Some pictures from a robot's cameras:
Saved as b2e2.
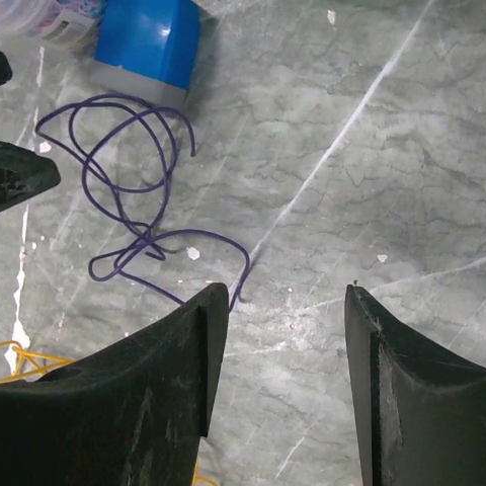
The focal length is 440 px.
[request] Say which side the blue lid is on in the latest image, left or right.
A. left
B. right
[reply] A. left
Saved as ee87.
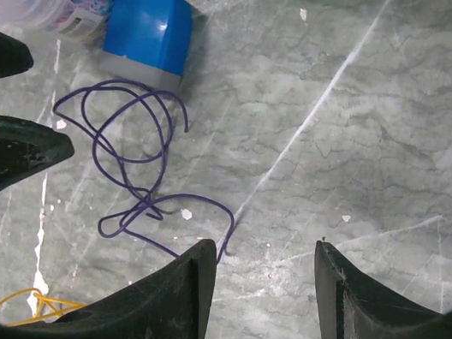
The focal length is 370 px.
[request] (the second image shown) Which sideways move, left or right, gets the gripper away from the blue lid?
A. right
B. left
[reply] A. right
